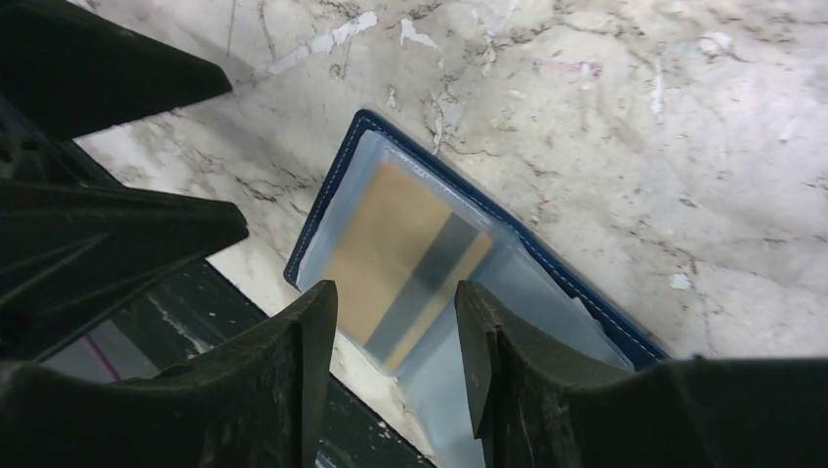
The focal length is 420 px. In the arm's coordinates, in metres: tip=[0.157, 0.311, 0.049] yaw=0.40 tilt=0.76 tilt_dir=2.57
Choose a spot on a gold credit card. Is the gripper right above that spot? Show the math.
Gold credit card: at (409, 249)
Going straight down, the gripper lands at: (431, 265)
Offset right in the picture ~ -0.009 m
Offset up in the picture ~ 0.006 m
Picture right, in the arm's axes = (cos(yaw), sin(yaw)) = (cos(0.40), sin(0.40)) = (0.921, 0.389)
Picture up, in the arm's axes = (-sin(yaw), cos(yaw)) = (-0.389, 0.921)
Move = offset right * picture right + offset up * picture up = -0.009 * (0.921, 0.389) + 0.006 * (-0.389, 0.921) = (-0.011, 0.002) m
New position = tip + move = (0.157, 0.311) + (-0.011, 0.002) = (0.146, 0.313) m
Length of the move = sqrt((-0.011)**2 + 0.002**2) = 0.011 m
Lined up (within 0.02 m)? 0.011 < 0.02, so yes
